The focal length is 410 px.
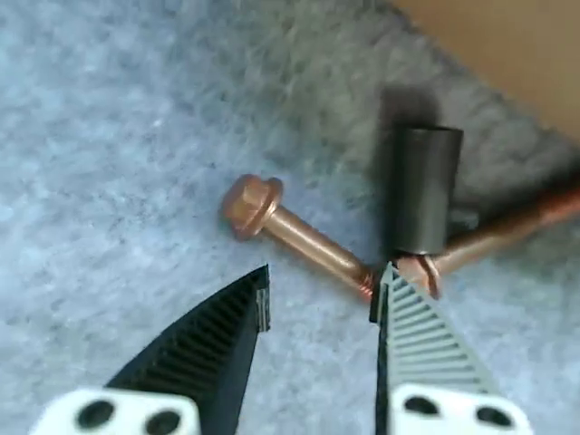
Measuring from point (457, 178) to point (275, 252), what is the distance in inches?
2.23

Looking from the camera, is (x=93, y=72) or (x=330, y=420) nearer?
(x=93, y=72)

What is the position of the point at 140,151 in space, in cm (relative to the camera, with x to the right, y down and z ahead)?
(-3.7, -1.6, 10.8)

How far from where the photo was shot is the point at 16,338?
12.3 centimetres

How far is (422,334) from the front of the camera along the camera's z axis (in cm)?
9.2

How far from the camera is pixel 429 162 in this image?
0.11 meters

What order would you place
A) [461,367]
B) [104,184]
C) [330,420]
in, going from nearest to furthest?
[461,367] < [104,184] < [330,420]

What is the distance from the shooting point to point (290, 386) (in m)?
0.14

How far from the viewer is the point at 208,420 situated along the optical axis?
0.07 metres

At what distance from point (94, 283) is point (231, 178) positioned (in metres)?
0.05

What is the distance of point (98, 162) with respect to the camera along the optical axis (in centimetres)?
10.8

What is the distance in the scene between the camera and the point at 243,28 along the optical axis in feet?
0.33

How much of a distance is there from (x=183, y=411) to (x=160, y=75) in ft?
0.25

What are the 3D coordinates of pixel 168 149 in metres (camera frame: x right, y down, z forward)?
(-0.030, -0.016, 0.109)

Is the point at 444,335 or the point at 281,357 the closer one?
the point at 444,335

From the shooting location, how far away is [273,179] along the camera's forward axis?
0.375 ft

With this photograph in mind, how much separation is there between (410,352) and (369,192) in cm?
4.8

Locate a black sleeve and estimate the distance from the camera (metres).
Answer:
(424, 190), 0.110 metres
